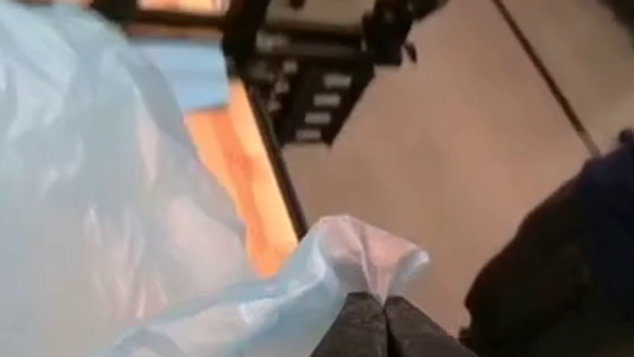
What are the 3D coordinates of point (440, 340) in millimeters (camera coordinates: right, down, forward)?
(18, 23, 81)

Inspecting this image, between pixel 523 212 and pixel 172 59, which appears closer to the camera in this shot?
pixel 172 59

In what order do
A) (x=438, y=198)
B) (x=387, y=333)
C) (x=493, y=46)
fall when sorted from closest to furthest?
1. (x=387, y=333)
2. (x=438, y=198)
3. (x=493, y=46)

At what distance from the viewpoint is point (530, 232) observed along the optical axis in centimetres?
100.6

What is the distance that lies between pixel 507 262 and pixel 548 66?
182.7 centimetres

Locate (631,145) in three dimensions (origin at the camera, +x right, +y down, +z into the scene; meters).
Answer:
(0.479, -0.050, 0.856)

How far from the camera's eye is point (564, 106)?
2.469m

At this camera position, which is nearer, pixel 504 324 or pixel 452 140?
pixel 504 324

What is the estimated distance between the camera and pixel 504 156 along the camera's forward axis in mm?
2108

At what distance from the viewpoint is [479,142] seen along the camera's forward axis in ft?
6.910

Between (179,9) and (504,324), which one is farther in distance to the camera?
(504,324)

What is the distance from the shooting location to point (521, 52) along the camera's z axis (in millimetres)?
2606

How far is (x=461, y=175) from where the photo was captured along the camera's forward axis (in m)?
1.962

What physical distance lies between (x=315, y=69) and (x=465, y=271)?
41.68 inches

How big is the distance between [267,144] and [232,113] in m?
0.062

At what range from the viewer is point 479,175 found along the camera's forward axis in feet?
6.552

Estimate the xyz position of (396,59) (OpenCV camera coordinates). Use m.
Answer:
(0.126, -0.185, 0.910)

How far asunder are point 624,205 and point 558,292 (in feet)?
0.612

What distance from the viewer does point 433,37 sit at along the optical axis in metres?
2.415

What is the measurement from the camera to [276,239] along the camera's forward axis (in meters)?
0.668

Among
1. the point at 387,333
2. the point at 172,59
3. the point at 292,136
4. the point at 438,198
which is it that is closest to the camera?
the point at 387,333

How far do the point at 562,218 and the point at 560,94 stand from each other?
1777 millimetres

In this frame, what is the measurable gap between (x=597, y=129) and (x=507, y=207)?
0.808 meters
